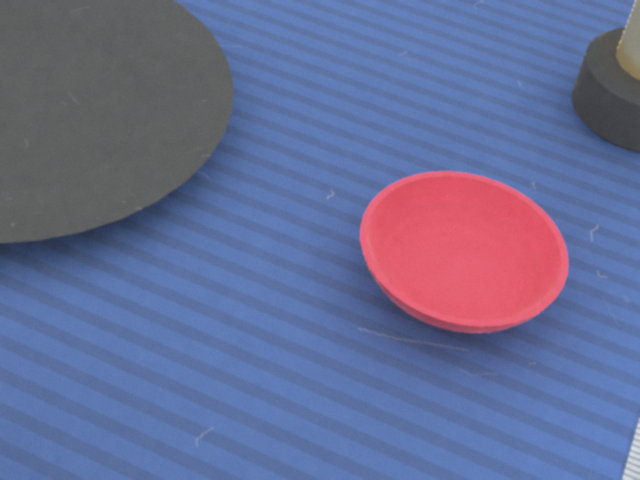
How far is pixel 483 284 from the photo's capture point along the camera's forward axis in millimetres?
463

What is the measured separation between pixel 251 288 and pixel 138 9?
190 millimetres

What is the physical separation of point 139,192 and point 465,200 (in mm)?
147

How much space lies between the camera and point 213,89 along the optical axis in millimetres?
517

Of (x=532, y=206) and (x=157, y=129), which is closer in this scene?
(x=532, y=206)

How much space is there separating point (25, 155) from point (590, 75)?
281mm

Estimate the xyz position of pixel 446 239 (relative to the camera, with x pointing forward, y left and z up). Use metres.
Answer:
(0.480, -0.057, 0.000)

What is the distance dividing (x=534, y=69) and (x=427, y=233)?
153mm

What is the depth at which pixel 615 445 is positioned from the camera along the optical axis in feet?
1.37

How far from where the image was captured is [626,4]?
25.06 inches

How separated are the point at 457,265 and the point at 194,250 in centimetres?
11.7

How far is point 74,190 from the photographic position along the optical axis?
0.47m

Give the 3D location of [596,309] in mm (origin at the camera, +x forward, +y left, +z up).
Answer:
(466, -122, -31)

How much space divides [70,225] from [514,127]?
0.23 metres

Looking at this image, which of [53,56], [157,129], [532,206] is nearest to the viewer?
[532,206]

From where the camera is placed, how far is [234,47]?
1.862 feet

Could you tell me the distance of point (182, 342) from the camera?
0.43 m

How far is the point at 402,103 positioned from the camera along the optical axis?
1.804 feet

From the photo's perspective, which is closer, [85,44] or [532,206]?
[532,206]

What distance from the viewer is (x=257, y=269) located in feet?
1.51

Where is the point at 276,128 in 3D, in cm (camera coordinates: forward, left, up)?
(52.6, 2.2, 5.6)

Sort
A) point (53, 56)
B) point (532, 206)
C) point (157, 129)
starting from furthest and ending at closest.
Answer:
point (53, 56) > point (157, 129) > point (532, 206)
